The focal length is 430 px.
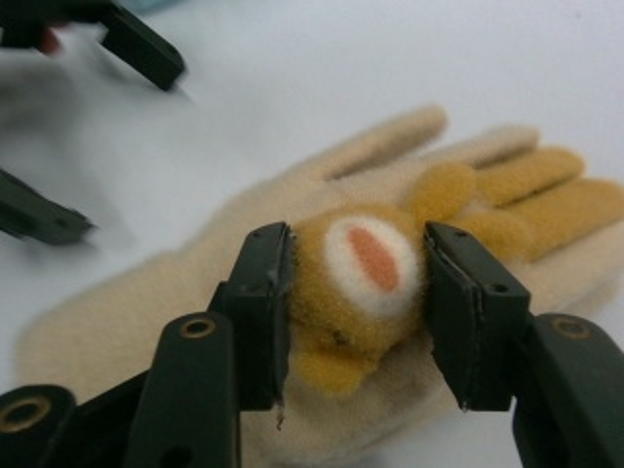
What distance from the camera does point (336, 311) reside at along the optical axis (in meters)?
0.092

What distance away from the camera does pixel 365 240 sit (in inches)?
3.94

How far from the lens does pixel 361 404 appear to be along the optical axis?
0.103 meters

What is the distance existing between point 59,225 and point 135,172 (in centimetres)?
4.8

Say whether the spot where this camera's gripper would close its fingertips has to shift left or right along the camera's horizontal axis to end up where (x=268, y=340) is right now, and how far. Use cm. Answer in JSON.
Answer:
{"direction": "left", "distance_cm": 1.8}

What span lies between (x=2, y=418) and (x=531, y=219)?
13.7cm

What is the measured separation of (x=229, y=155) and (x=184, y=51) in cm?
8.6

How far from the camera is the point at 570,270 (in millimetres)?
134

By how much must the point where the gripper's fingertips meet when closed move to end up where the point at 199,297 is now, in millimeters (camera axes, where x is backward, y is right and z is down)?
(-43, -52, 17)

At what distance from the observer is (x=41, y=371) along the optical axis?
0.139 m

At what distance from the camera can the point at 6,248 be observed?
180 mm

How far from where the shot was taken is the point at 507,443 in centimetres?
13.5

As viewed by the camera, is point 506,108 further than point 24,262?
Yes

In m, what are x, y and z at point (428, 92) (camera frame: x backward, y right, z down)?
(-0.222, 0.061, -0.075)

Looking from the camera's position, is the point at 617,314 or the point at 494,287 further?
the point at 617,314

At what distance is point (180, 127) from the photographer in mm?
215

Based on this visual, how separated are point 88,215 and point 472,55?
21.6cm

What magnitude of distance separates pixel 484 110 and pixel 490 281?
16.6 cm

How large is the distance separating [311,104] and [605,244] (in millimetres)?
146

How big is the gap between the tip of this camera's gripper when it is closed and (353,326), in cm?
2.5

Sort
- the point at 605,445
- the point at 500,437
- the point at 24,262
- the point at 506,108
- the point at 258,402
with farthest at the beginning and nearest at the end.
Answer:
the point at 506,108 > the point at 24,262 > the point at 500,437 > the point at 258,402 > the point at 605,445

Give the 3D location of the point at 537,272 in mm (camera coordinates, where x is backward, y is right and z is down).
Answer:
(-131, 70, 12)

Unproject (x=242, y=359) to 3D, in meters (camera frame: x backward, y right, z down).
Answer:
(-0.074, -0.012, 0.022)

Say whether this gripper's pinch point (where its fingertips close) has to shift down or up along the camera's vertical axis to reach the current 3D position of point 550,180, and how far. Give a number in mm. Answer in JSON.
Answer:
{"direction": "up", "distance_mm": 26}

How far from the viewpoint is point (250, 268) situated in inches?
3.29

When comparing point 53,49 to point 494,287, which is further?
point 53,49

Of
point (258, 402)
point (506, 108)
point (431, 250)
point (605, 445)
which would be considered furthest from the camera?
point (506, 108)
